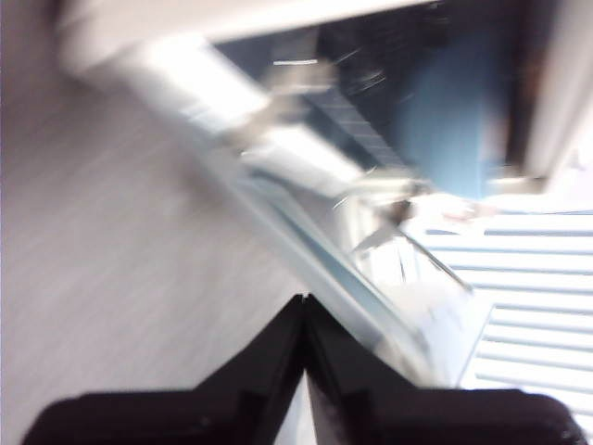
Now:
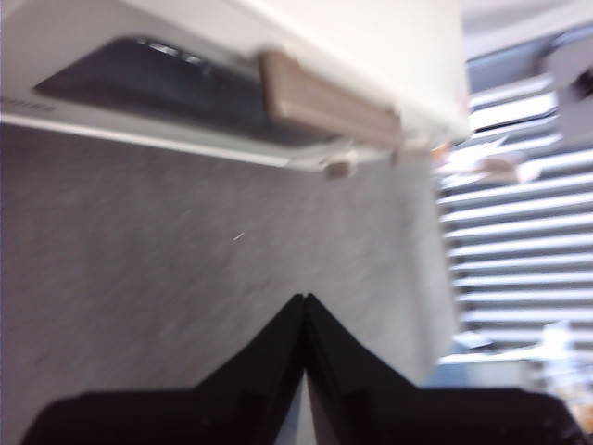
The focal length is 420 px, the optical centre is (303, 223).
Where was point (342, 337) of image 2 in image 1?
on the gripper
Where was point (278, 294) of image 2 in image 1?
hidden
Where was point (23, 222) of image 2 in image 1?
[134, 225]
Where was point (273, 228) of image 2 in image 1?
hidden
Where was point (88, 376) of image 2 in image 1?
hidden
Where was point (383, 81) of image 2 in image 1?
[573, 149]
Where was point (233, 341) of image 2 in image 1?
hidden
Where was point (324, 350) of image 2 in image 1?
on the gripper
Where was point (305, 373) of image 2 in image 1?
on the gripper
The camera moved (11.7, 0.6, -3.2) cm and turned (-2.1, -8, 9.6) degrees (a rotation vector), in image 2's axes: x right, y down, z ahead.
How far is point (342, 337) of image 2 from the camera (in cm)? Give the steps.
Same point in image 1: it moves with the camera, so can't triangulate
Estimated depth ≈ 9.9 cm
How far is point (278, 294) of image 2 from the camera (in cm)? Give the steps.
Same point in image 1: hidden, so can't triangulate
Estimated depth ≈ 45.6 cm
